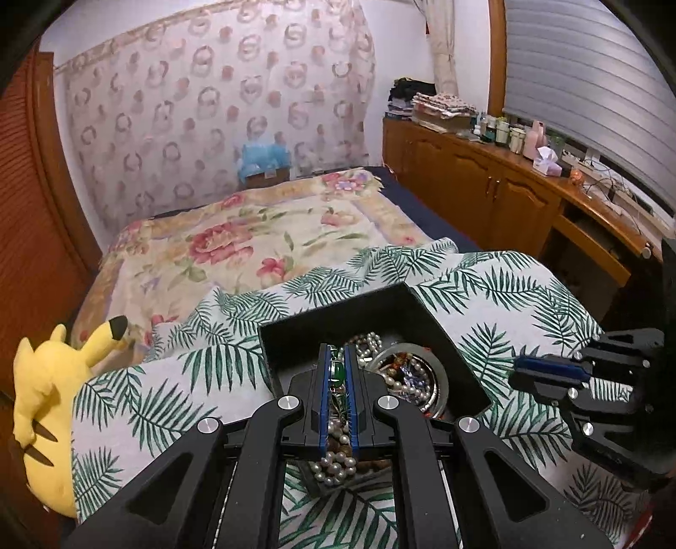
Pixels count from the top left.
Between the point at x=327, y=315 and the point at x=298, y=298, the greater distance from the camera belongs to the point at x=298, y=298.
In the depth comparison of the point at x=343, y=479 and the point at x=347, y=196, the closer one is the point at x=343, y=479.
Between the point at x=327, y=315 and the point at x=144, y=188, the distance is 199.9cm.
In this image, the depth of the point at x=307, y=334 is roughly 20.8cm.
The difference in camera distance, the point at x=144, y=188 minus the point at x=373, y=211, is 39.1cm.
